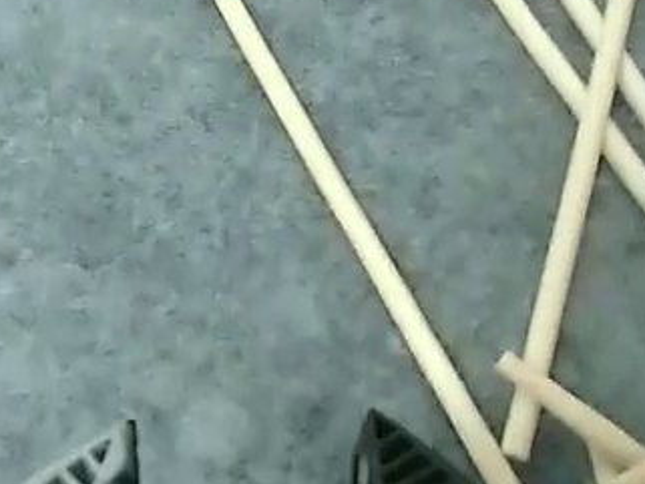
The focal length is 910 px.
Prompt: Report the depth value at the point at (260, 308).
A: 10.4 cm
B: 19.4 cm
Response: B

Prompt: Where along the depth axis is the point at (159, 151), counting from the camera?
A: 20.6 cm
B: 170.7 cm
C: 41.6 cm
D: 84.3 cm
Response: A

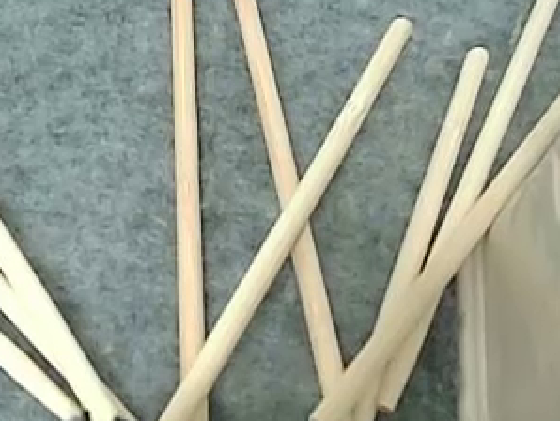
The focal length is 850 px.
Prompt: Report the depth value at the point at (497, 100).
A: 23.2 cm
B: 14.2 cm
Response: A

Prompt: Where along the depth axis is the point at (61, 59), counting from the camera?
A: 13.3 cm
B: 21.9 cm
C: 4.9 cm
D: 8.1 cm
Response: B

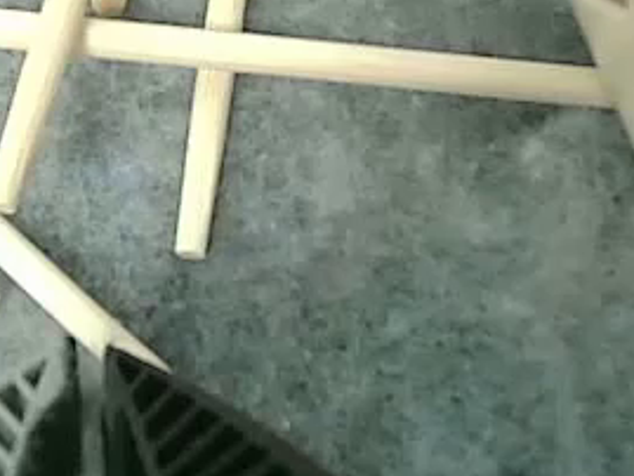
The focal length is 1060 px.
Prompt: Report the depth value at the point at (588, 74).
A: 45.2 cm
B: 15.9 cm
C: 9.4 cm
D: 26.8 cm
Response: B

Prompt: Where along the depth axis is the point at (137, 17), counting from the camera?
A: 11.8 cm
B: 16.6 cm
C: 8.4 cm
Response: B

